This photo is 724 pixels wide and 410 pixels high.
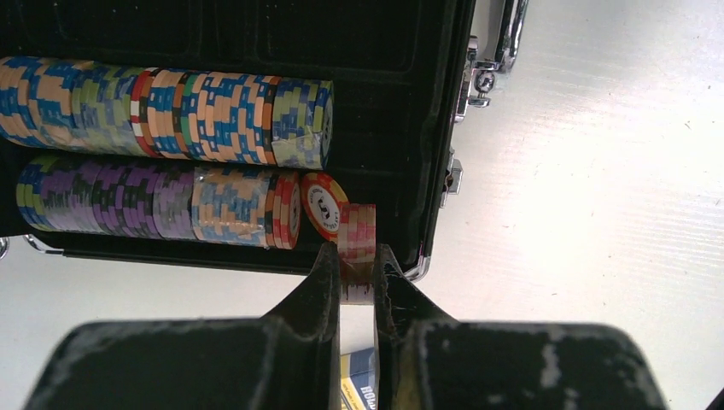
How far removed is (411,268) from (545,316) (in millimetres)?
124

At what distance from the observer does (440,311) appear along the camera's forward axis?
84mm

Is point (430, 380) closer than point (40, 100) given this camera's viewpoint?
Yes

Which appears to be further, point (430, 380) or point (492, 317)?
point (492, 317)

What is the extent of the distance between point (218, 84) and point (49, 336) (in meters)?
0.243

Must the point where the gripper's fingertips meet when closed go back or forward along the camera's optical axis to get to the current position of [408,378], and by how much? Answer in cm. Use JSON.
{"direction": "back", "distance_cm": 11.6}

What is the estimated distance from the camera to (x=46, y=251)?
0.615 feet

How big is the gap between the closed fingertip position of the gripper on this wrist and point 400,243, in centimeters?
4.4

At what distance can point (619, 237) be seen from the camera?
0.224 metres

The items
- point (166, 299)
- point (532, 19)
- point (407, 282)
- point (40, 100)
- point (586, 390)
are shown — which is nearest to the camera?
point (586, 390)

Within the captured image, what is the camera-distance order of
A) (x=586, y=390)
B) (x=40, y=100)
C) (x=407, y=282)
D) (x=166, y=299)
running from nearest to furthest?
(x=586, y=390) < (x=407, y=282) < (x=40, y=100) < (x=166, y=299)

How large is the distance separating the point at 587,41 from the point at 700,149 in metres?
0.094

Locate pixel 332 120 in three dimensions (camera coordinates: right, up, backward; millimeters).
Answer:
(-16, 44, -186)

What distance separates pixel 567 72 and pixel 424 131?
8.7 cm

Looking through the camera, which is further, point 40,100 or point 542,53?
point 542,53

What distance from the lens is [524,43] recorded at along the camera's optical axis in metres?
0.179

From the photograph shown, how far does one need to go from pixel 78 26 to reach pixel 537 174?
0.244 m

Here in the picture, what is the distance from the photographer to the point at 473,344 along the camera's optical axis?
3.3cm

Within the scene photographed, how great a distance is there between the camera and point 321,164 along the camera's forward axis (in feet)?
0.529

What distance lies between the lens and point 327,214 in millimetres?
179

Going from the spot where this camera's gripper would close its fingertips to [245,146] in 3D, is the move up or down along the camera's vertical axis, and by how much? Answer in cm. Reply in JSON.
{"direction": "up", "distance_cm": 4.3}

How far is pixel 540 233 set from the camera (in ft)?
0.732

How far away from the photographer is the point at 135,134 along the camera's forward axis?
0.496ft

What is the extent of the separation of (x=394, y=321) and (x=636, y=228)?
0.720 feet

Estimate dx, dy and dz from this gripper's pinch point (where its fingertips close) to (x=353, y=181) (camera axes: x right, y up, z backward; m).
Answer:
(-0.003, 0.030, -0.035)

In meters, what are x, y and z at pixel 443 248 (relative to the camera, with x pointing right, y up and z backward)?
(0.049, -0.026, -0.228)

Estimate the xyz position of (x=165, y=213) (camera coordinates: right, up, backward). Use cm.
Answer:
(-9.1, -0.3, -16.6)
